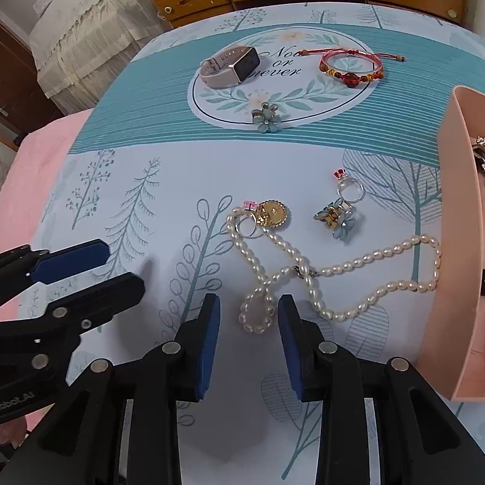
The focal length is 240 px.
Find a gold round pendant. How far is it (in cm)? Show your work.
Location: (271, 213)
Endpoints: (254, 214), (287, 214)
Size in pixels = 287 - 254 = 33 px
Physical size: about 2.1 cm
Distance from the camera = focal length * physical size / size in pixels = 240 * 2.1 / 33 = 15.3 cm
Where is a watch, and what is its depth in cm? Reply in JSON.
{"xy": [229, 67], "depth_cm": 18.5}
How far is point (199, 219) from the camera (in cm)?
16.8
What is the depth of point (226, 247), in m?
0.155
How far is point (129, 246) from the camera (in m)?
0.184
